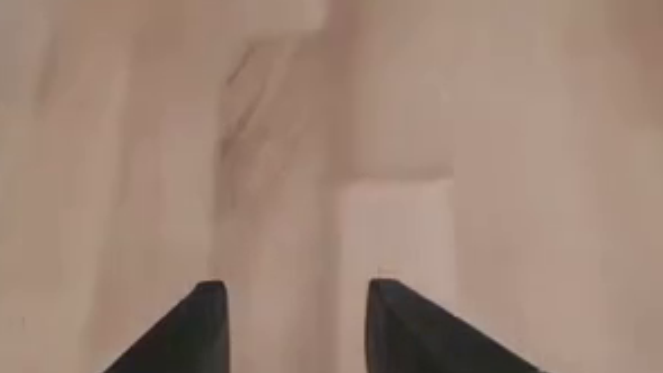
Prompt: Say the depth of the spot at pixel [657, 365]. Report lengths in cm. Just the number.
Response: 25.2

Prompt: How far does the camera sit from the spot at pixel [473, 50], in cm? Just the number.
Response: 31.9

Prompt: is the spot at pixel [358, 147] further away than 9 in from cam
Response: Yep

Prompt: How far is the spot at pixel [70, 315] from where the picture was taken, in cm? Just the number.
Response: 28.0

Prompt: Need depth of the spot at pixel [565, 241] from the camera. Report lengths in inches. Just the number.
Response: 10.8

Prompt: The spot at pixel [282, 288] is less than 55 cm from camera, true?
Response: Yep

